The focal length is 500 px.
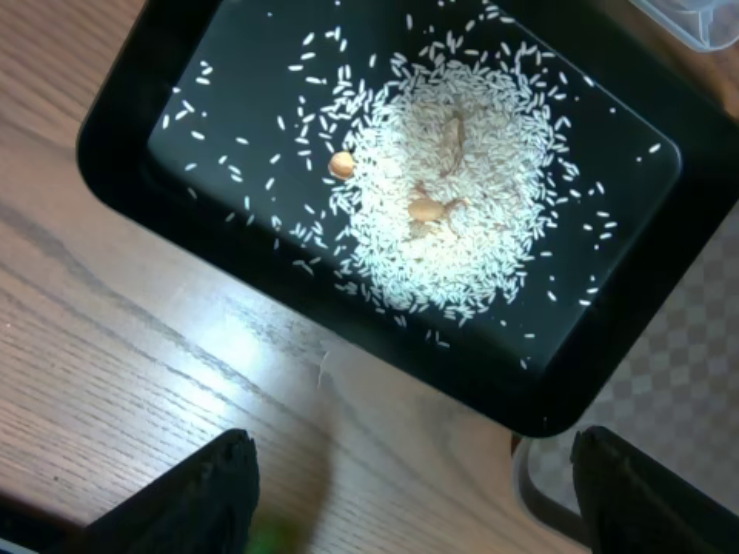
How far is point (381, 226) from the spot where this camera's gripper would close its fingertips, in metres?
0.18

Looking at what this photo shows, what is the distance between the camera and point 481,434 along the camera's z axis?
0.992ft

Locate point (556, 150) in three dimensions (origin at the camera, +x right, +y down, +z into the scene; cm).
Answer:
(10.1, -6.8, 26.1)

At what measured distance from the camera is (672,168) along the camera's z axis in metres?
0.27

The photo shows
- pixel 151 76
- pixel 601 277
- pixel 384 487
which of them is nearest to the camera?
pixel 151 76

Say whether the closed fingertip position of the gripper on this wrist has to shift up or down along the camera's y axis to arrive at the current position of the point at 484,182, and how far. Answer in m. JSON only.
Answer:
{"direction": "up", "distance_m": 0.084}

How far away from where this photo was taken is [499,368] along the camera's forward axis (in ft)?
0.95

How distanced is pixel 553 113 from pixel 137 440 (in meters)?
0.30

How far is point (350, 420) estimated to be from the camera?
299 millimetres

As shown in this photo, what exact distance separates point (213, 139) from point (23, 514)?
0.25 m

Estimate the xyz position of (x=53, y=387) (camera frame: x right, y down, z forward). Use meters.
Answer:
(-0.175, 0.061, 0.290)

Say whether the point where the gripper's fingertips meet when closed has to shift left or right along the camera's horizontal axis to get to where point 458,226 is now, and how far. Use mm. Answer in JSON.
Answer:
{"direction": "right", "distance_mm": 41}

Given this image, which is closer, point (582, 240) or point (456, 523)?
point (582, 240)

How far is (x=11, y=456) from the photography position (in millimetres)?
299

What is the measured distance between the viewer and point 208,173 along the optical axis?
0.857 ft

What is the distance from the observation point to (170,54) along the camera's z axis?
0.24 meters

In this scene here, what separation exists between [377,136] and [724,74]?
0.19 metres

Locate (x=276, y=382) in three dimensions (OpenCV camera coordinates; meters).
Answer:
(-0.053, 0.061, 0.292)

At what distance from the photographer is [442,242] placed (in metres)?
0.27

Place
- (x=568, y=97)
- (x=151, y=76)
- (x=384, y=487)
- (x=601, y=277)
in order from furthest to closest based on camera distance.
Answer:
(x=384, y=487), (x=601, y=277), (x=568, y=97), (x=151, y=76)

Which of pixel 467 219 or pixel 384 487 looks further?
pixel 384 487

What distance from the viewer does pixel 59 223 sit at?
0.883ft

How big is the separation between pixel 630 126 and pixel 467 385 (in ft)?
0.55

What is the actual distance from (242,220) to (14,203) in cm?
11.4

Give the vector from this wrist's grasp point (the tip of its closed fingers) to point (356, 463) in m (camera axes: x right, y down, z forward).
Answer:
(-0.015, 0.080, 0.211)

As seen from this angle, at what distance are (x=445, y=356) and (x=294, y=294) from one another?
9.3 centimetres
